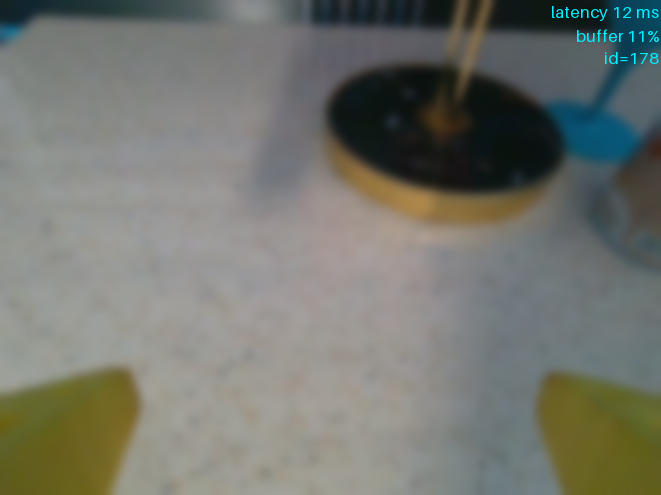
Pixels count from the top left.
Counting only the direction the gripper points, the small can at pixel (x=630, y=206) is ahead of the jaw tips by 0.13 meters.
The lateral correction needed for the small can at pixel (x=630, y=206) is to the right.
